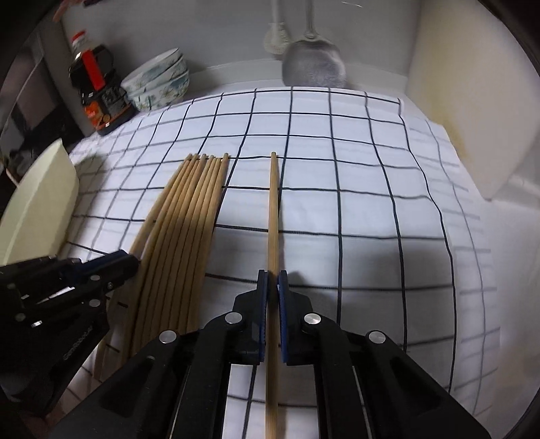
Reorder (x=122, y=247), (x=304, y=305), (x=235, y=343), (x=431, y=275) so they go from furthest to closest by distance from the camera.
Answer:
1. (x=122, y=247)
2. (x=431, y=275)
3. (x=304, y=305)
4. (x=235, y=343)

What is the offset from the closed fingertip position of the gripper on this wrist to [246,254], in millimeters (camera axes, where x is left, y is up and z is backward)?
(18, 20, -12)

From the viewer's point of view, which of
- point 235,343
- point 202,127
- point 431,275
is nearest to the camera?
point 235,343

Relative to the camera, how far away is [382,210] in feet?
0.48

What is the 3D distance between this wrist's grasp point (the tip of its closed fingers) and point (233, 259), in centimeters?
3.4

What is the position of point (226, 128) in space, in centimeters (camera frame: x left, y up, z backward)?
(5.2, 12.0, -21.9)

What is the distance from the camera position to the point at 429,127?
187 mm

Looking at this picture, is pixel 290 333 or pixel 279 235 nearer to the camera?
pixel 290 333

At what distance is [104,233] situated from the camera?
0.16 meters

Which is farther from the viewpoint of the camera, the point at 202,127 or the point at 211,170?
the point at 202,127

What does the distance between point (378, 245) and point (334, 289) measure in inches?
1.78

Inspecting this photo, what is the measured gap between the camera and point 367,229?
0.460 feet

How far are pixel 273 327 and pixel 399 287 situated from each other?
8.7 centimetres

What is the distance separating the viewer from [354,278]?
0.12m

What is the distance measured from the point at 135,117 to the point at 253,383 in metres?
0.47

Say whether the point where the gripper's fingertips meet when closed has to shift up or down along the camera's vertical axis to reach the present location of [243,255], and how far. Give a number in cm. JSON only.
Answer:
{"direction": "up", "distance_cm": 1.9}

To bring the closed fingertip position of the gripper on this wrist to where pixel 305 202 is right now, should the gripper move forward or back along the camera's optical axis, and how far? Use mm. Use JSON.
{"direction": "forward", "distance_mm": 28}

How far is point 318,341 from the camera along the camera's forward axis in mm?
64

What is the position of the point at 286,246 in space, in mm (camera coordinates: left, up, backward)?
(-11, -11, -142)

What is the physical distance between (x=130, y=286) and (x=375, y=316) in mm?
180

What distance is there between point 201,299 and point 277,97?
236 millimetres

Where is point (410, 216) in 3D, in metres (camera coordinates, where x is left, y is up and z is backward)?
(-0.111, 0.011, -0.138)

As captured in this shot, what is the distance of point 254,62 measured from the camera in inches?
11.09

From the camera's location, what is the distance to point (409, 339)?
98 millimetres

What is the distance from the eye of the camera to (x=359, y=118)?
201mm

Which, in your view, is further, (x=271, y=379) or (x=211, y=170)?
(x=211, y=170)

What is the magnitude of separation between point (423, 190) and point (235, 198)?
167 mm
